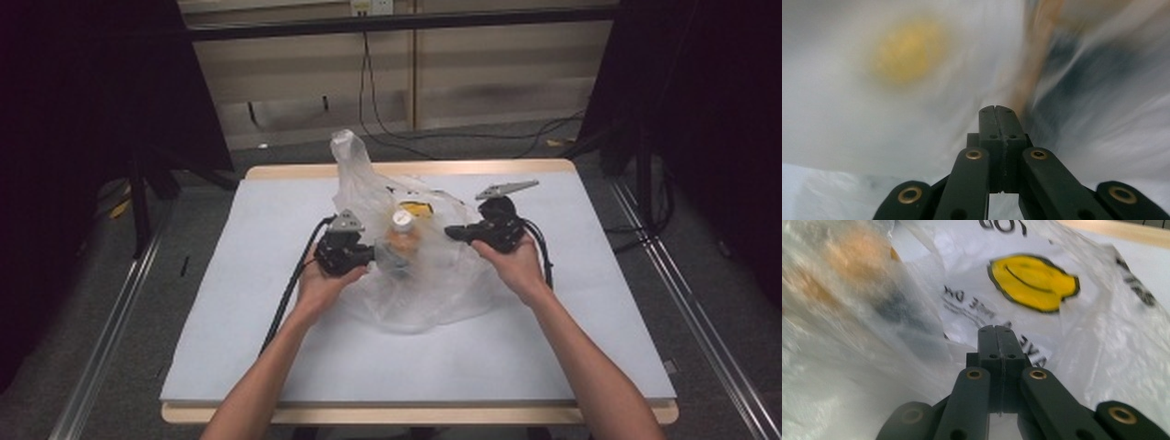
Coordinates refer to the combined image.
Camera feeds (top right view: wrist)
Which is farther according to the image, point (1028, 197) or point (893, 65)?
point (893, 65)

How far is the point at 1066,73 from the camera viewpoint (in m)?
0.205

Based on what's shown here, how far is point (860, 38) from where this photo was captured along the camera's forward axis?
0.716ft

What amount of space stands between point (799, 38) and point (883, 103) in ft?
0.430

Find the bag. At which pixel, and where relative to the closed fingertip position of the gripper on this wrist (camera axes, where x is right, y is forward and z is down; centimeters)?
[851, 114], offset (-12.4, 6.6, -0.4)

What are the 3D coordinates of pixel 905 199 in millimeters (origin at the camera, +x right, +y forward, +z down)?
(-20, 56, 25)

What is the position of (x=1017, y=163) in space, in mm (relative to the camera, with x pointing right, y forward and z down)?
(17, 81, 22)

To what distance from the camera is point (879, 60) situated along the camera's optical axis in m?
0.207

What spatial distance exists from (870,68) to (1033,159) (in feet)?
0.639

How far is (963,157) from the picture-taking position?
0.237 ft

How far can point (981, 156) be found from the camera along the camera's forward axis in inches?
2.82

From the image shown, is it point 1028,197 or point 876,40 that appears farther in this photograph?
point 876,40

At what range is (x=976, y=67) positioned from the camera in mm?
215

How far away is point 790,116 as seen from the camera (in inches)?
6.48

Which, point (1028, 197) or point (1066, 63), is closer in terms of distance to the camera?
point (1028, 197)

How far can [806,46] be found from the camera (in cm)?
21.3

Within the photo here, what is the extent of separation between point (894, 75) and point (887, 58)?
2.1cm

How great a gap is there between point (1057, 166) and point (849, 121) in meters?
0.180
